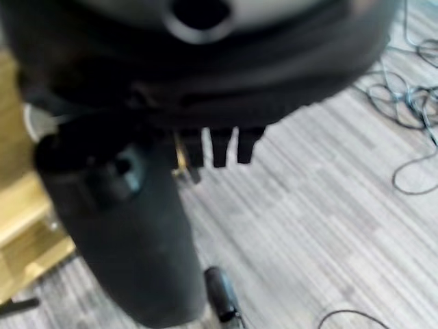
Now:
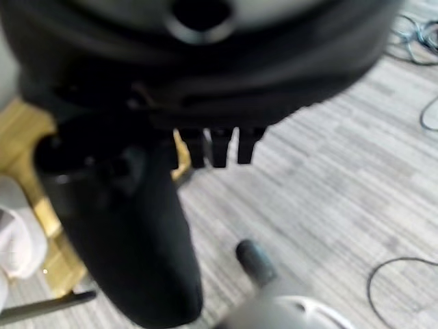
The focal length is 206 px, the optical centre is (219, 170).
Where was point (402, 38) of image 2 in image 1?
[392, 97]
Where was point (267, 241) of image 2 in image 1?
[234, 272]
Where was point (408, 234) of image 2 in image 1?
[363, 284]
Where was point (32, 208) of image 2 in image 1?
out of view
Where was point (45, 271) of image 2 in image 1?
out of view
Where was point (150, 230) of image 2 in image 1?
on the gripper
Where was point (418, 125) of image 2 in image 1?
[390, 183]
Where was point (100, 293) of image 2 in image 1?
[43, 302]
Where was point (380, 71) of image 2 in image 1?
[366, 123]
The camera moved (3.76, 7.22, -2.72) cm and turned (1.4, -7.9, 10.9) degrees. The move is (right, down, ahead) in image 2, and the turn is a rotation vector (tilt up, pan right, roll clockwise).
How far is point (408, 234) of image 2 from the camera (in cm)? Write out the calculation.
Match in image 1: (363, 284)
Lens distortion: small
With the camera's turn undone = (363, 284) rotated by (-1.4, 7.9, -10.9) degrees = (436, 269)
Shift in y = 269 − 234 = 35 px
Pixels from centre = 269 − 170 = 99 px
Depth = (focal length × move down − pixels from centre × move ahead) ÷ shift = (206 × 7.22 − 99 × (-2.72)) ÷ 35 = (1487.32 − (-269.28)) ÷ 35 = 1756.6 ÷ 35 = 50.2 cm
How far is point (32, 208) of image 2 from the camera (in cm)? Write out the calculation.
Match in image 1: out of view, so can't triangulate
Depth by eye ≈ 40.6 cm
